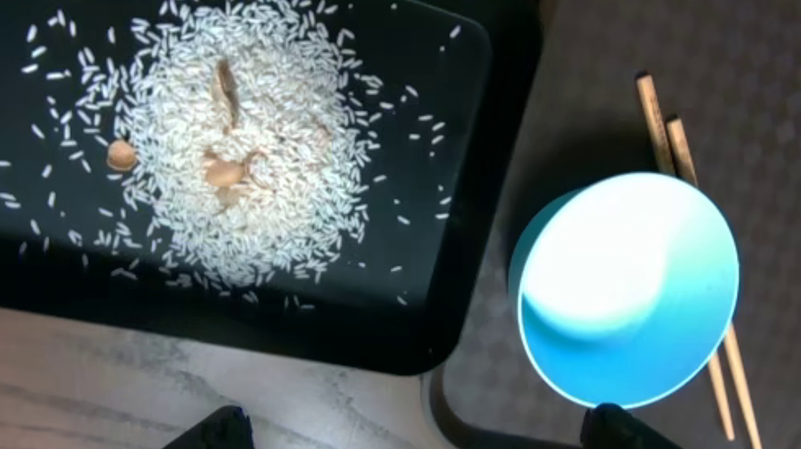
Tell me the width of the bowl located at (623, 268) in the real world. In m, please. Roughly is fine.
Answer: 0.12m
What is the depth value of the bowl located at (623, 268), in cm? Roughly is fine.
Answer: 30cm
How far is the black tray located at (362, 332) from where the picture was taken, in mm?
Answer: 283mm
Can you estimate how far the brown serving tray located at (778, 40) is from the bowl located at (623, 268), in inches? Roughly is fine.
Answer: 6in
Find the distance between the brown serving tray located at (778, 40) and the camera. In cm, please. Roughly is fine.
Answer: 30cm
